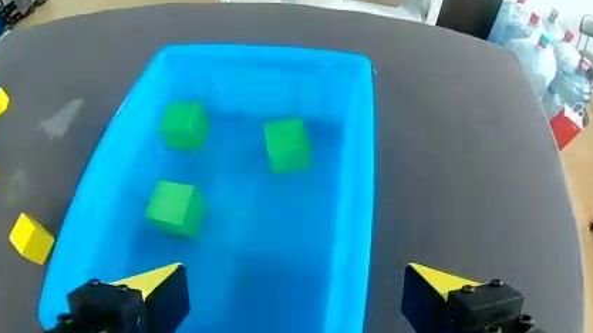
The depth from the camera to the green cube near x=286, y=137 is 21.4 cm.
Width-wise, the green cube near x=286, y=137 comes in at 2.9 cm.
